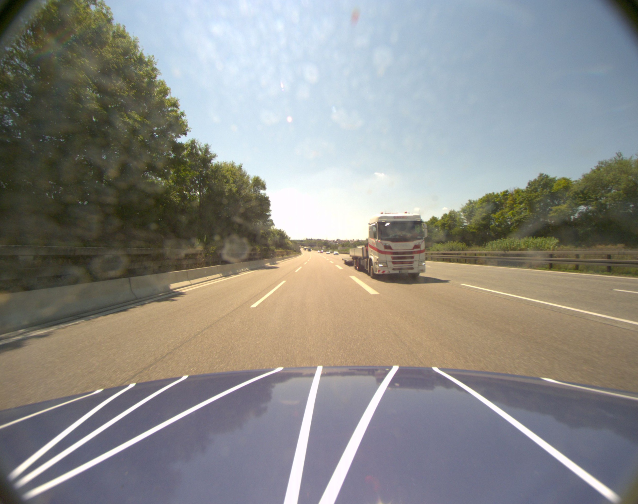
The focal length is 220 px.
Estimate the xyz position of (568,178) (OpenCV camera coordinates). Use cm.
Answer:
(3996, -1228, 3601)

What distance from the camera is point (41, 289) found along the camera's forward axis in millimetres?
6563

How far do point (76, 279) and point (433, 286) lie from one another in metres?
12.9

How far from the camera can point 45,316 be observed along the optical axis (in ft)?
18.3

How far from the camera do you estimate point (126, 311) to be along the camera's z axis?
6974 millimetres

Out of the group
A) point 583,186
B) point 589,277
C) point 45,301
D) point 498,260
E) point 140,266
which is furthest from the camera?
point 583,186

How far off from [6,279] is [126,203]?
20.4ft

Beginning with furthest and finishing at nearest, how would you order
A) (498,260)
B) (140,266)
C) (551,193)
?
1. (551,193)
2. (498,260)
3. (140,266)

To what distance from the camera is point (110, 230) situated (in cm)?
1070

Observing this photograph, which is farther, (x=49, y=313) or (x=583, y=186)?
(x=583, y=186)

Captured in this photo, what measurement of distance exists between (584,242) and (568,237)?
2.63 meters

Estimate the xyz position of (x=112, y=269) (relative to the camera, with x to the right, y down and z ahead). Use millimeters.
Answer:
(-8090, 587, 8730)

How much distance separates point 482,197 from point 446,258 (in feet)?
130

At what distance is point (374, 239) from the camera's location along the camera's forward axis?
14640 mm

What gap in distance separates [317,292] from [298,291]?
923 millimetres

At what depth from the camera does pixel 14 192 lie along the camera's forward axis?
284 inches

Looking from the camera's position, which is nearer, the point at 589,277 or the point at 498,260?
the point at 589,277

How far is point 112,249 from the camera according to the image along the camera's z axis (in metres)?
8.90

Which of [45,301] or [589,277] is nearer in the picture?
[45,301]

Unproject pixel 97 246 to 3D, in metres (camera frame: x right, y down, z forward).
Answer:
(-8.85, -0.30, 8.91)

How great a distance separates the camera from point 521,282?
9948 mm

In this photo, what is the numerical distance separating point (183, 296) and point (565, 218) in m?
50.5

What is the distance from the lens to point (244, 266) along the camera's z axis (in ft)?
67.1
